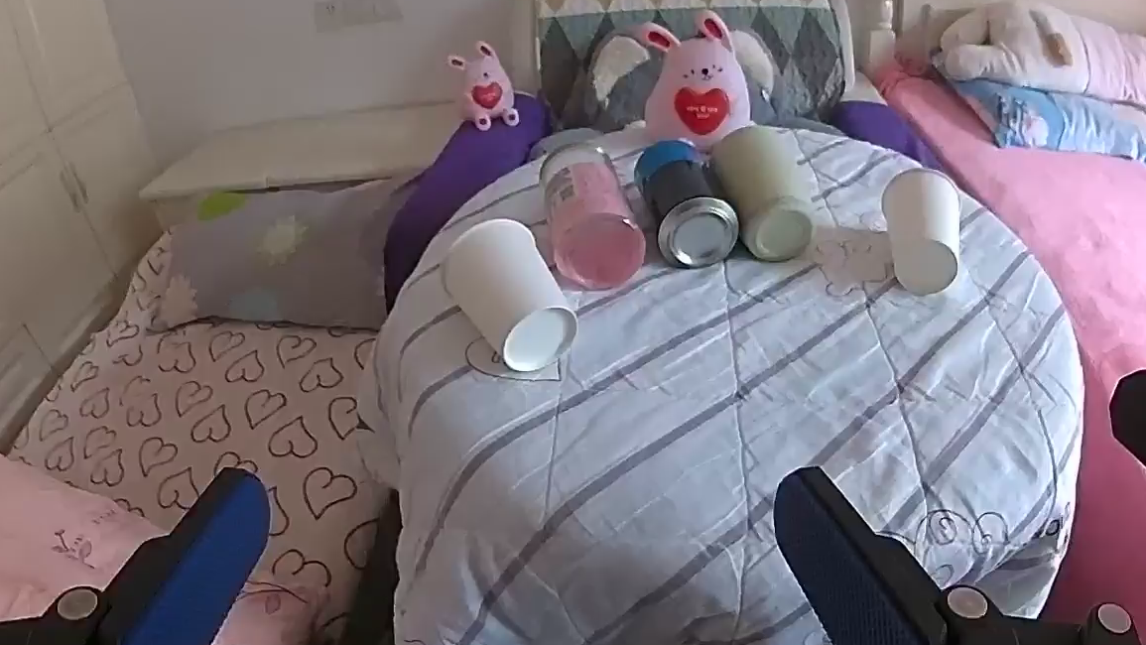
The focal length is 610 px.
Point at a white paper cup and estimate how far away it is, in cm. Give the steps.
Position in the image: (509, 293)
Edge pixels: (471, 228), (549, 376)
Size in the image = √((549 - 471)² + (376 - 228)²) = 167 px
True size ≈ 11.1 cm
Depth = focal length × true size / size in the image = 610 × 11.1 / 167 = 40.5 cm
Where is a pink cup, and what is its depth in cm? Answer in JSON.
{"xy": [592, 228], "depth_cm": 43.3}
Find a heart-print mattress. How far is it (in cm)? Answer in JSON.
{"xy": [213, 408], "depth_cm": 103.0}
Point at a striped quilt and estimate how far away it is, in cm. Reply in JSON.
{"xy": [729, 397], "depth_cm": 35.4}
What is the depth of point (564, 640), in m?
0.335
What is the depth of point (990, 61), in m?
0.935
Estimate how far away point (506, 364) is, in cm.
38.4
